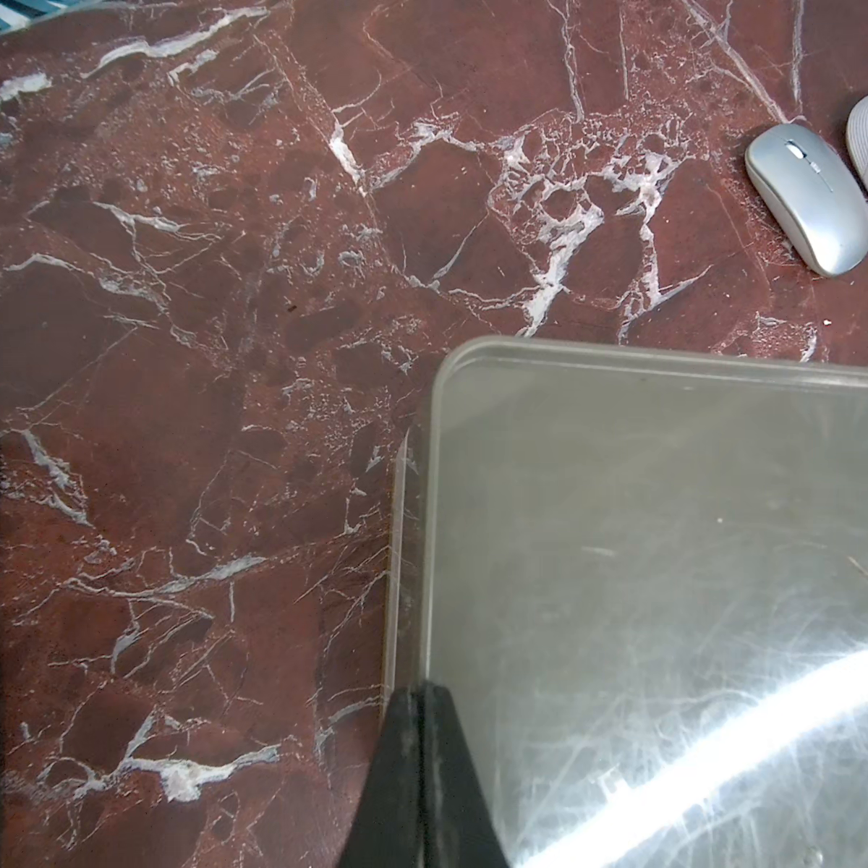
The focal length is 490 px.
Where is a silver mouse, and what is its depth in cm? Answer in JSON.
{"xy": [803, 179], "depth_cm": 34.2}
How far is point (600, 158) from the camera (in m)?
0.355
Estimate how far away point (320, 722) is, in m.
0.292
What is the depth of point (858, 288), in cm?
36.3
